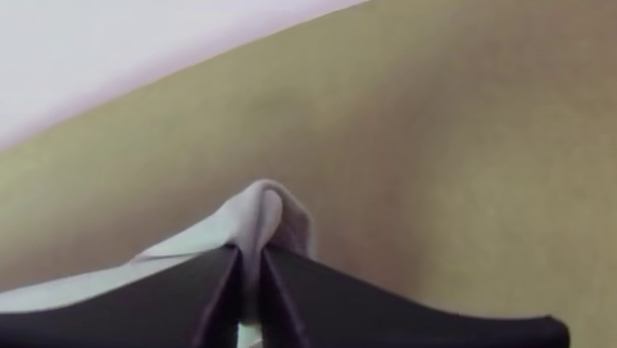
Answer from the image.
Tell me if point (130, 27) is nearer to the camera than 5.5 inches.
No
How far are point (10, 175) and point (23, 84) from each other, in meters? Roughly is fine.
0.06 meters
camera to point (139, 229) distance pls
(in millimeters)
196 millimeters
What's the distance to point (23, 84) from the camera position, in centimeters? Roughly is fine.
23 centimeters
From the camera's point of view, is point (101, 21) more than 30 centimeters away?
No
